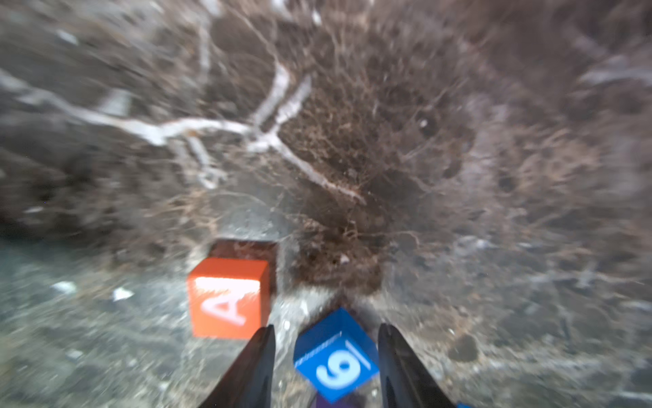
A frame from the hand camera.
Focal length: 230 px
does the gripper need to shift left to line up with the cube Yep
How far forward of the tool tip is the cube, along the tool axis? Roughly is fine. The cube is 6 millimeters ahead.
